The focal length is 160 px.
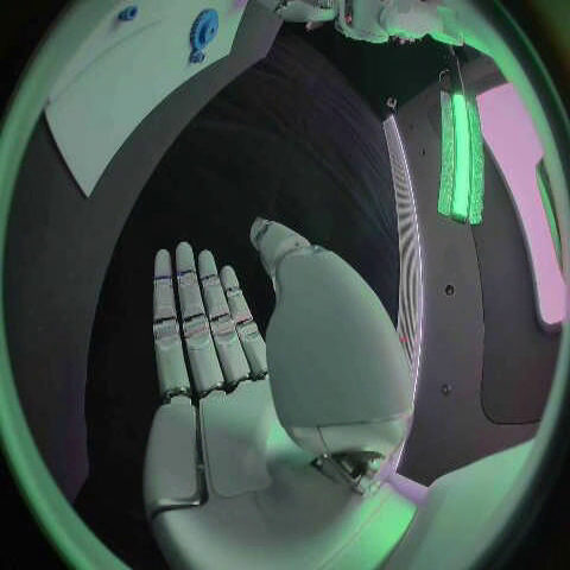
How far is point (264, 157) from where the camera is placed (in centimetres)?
69.1

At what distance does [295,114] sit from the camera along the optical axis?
0.804m

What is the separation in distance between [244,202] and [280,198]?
0.178 meters

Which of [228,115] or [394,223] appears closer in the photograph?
[228,115]

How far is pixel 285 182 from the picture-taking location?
28.77 inches

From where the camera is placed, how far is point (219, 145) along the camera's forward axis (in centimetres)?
59.8

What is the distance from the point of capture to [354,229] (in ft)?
3.022

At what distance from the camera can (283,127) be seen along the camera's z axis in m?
0.754

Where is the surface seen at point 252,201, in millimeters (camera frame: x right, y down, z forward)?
(-123, -290, 651)

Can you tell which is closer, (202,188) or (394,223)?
(202,188)

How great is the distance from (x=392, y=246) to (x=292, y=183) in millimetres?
955

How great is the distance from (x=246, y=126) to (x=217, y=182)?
1.079 feet

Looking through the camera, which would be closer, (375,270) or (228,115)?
(228,115)

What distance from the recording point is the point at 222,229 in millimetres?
589

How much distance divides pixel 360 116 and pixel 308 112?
0.828m

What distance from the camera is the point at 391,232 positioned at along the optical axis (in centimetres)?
114.1

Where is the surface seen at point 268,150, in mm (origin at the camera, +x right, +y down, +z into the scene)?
(-61, -548, 704)

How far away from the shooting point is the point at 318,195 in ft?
2.672

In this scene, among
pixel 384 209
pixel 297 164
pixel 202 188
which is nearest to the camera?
pixel 202 188

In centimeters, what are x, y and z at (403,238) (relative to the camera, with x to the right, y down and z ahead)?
(111.1, -34.6, 119.3)

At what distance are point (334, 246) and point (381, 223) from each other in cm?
60.1

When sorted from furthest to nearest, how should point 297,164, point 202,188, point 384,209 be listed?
1. point 384,209
2. point 297,164
3. point 202,188

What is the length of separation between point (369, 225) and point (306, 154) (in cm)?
57.8
